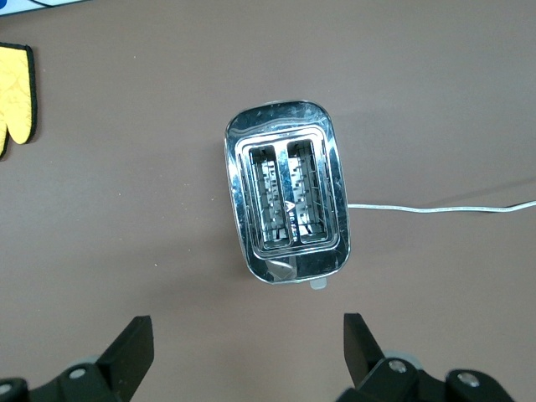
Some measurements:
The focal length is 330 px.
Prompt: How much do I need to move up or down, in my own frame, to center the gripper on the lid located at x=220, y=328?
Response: I can't see the lid here.

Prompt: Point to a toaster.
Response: x=287, y=202

